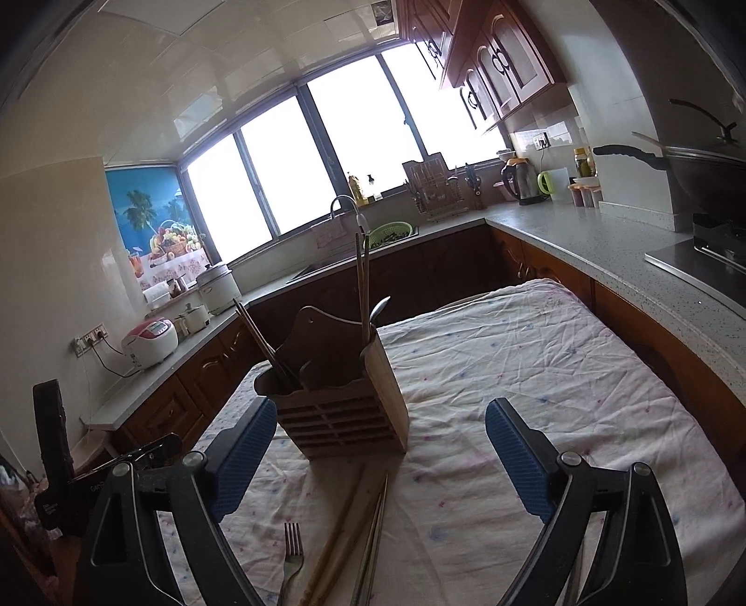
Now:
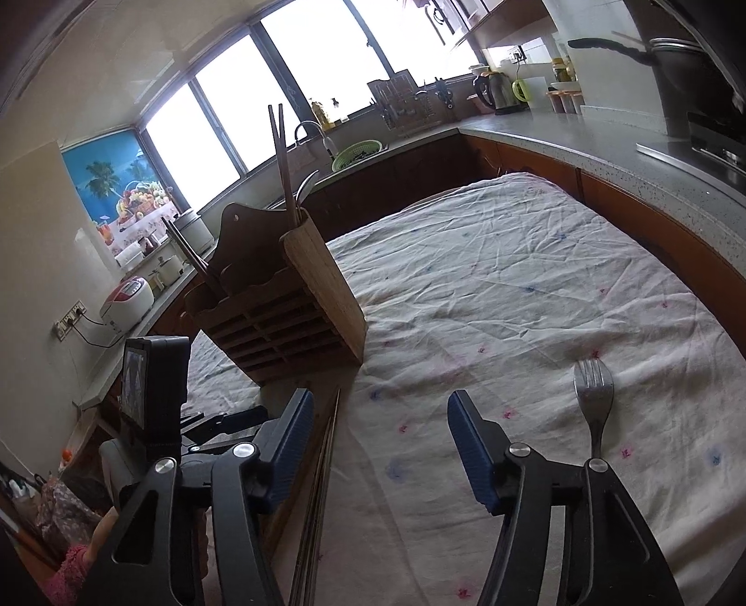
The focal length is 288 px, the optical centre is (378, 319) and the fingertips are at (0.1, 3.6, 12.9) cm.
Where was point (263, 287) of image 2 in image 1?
[339, 389]
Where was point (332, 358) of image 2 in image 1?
[381, 446]
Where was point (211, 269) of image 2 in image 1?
[280, 358]
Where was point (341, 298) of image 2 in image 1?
[395, 400]
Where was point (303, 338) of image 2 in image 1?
[361, 430]
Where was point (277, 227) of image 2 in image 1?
[348, 336]
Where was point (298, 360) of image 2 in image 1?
[352, 445]
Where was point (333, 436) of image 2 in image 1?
[384, 508]
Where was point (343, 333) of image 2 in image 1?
[397, 430]
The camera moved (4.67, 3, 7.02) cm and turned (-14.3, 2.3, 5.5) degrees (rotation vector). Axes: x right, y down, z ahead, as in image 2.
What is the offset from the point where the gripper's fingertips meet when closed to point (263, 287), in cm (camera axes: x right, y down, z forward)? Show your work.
In image 1: (339, 389)
Lens distortion: too large to triangulate
Depth ~ 22.3 cm
Right of the camera ~ -9.6 cm
Down from the camera ~ -2.6 cm
Offset = (right, down, depth) - fingertips = (-9.6, -2.6, 22.3) - (0.1, 3.6, 12.9) = (-9.7, -6.2, 9.4) cm
Between the fingers? no
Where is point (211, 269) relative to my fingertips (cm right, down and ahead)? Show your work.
In image 1: (280, 358)
Lens distortion: too large to triangulate
Depth ~ 28.3 cm
Right of the camera ~ -18.9 cm
Down from the camera ~ -5.7 cm
Offset = (right, down, depth) - fingertips = (-18.9, -5.7, 28.3) - (0.1, 3.6, 12.9) = (-19.0, -9.3, 15.4) cm
Between the fingers? no
